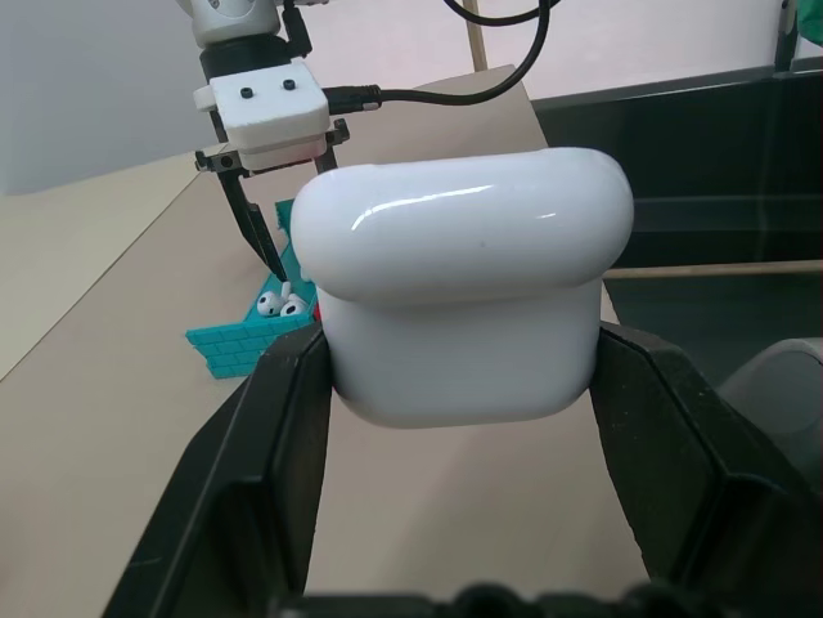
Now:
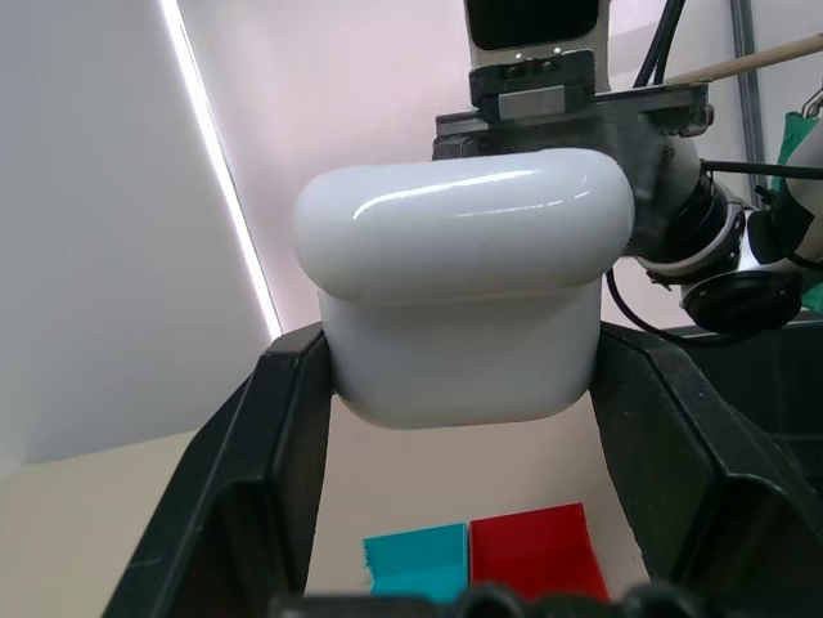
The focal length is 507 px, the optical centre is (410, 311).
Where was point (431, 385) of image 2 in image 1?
moved
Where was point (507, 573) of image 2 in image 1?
hidden
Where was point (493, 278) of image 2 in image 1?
moved
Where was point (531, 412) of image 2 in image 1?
on the gripper
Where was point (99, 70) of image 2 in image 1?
out of view
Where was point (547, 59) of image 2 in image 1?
out of view
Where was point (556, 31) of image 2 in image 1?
out of view
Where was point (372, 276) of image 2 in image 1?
moved
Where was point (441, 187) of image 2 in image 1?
moved
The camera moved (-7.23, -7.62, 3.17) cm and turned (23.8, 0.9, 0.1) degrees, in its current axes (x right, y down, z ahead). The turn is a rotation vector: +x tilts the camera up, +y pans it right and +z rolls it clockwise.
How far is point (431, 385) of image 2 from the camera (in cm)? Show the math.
Match in image 1: it moved, so can't triangulate
Depth ≈ 9.2 cm
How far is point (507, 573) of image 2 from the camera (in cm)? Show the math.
Match in image 1: hidden, so can't triangulate
Depth ≈ 30.3 cm
